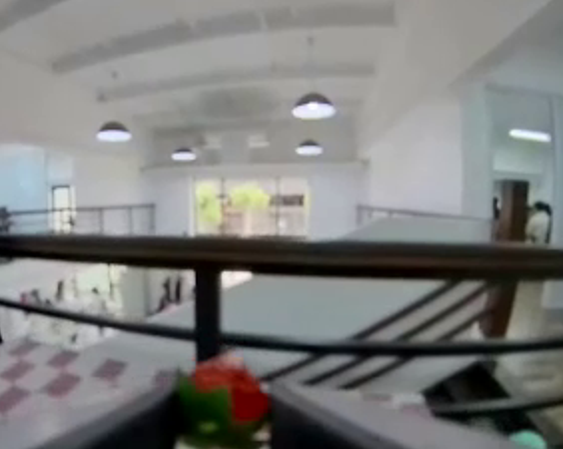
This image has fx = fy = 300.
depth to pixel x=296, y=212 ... 706 centimeters
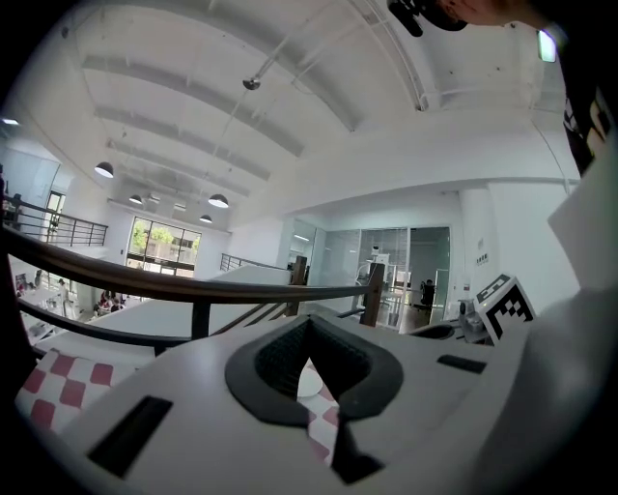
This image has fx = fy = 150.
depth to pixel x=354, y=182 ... 203 centimeters
